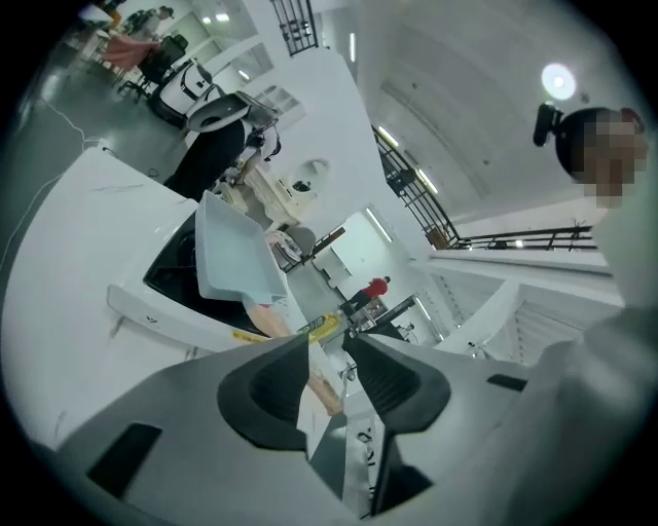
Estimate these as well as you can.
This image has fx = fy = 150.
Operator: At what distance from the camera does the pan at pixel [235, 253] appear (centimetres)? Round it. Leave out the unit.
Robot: 26
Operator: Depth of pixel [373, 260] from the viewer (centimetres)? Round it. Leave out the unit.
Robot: 463
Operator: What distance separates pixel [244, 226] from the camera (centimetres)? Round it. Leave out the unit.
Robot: 31
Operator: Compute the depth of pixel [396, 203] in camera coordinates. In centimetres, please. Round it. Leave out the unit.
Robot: 368
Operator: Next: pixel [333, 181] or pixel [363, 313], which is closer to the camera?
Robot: pixel [333, 181]
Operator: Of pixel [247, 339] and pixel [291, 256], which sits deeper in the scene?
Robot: pixel [291, 256]
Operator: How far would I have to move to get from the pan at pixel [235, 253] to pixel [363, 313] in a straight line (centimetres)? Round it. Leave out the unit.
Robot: 465
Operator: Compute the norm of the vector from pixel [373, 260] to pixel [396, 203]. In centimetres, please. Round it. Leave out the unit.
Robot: 178
